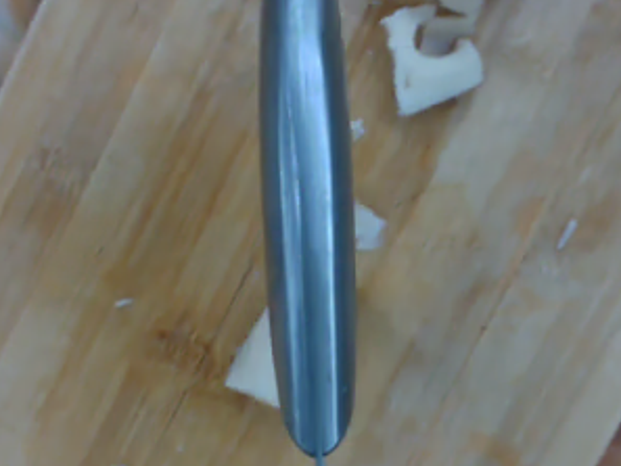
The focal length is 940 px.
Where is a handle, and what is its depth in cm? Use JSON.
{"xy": [306, 109], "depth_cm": 16.0}
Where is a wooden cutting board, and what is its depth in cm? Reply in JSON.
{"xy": [40, 389], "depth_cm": 32.5}
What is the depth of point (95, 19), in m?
0.308
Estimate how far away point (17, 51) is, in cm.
31.2
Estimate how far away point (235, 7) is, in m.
0.308
